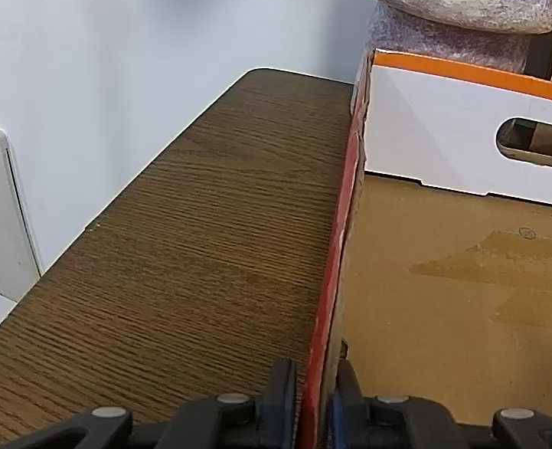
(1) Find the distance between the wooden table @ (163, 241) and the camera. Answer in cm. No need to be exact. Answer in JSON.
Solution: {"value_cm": 28}
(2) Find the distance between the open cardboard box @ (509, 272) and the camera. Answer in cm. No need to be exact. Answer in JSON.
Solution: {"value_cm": 27}
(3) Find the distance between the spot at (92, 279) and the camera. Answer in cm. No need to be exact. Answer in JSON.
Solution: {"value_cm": 26}
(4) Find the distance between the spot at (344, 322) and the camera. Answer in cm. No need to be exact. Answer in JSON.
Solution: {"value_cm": 24}
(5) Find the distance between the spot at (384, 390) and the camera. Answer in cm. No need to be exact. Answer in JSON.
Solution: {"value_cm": 21}
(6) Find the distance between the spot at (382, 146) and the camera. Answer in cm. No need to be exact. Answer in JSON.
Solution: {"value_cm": 31}
